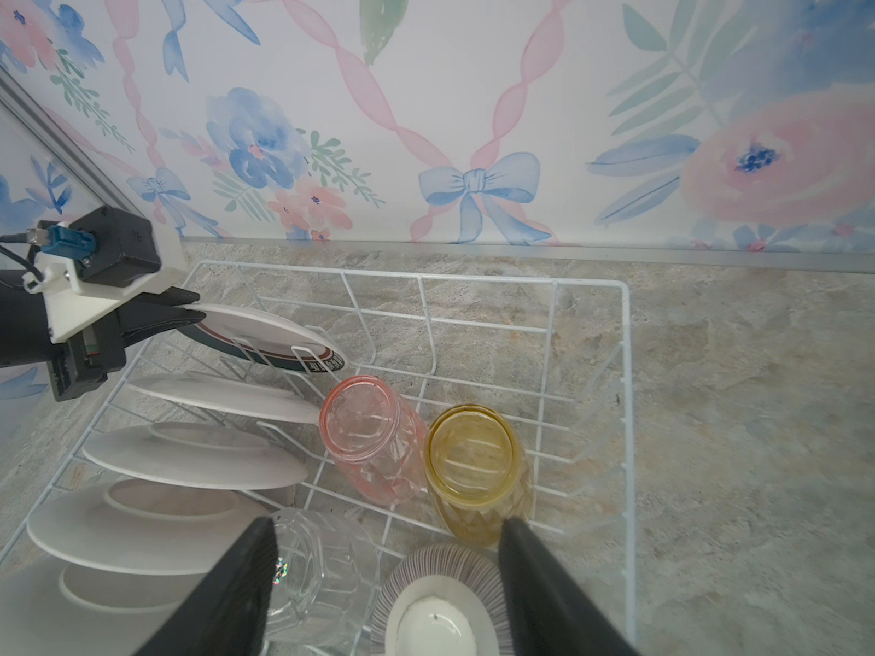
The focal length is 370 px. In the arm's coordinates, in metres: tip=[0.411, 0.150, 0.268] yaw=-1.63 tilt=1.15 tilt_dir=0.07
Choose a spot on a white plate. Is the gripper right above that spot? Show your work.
White plate: pixel (182, 454)
Where the gripper would land: (462, 593)
Gap right in the picture ≈ -0.187 m
Gap up in the picture ≈ 0.081 m
Picture right, in the arm's axes = (cos(yaw), sin(yaw)) = (cos(-1.63), sin(-1.63)) = (-0.059, -0.998)
Picture up, in the arm's axes = (-sin(yaw), cos(yaw)) = (0.998, -0.059)
Move = gap right · picture right + gap up · picture up = -0.187 · (-0.059, -0.998) + 0.081 · (0.998, -0.059) = (0.092, 0.182) m
Target = tip + move = (0.411, 0.150) + (0.092, 0.182) = (0.503, 0.332) m
Length of the move = √(0.092² + 0.182²) = 0.204 m
Lined up (within 0.02 m)? 0.204 ≥ 0.02, so no
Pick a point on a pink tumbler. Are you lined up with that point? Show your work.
Pink tumbler: pixel (372, 429)
Where the gripper would land: (462, 593)
Gap right in the picture ≈ -0.050 m
Gap up in the picture ≈ 0.092 m
Picture right, in the arm's axes = (cos(yaw), sin(yaw)) = (cos(-1.63), sin(-1.63)) = (-0.059, -0.998)
Picture up, in the arm's axes = (-sin(yaw), cos(yaw)) = (0.998, -0.059)
Move = gap right · picture right + gap up · picture up = -0.050 · (-0.059, -0.998) + 0.092 · (0.998, -0.059) = (0.095, 0.044) m
Target = tip + move = (0.411, 0.150) + (0.095, 0.044) = (0.506, 0.194) m
Length of the move = √(0.095² + 0.044²) = 0.105 m
Lined up (within 0.02 m)? 0.105 ≥ 0.02, so no
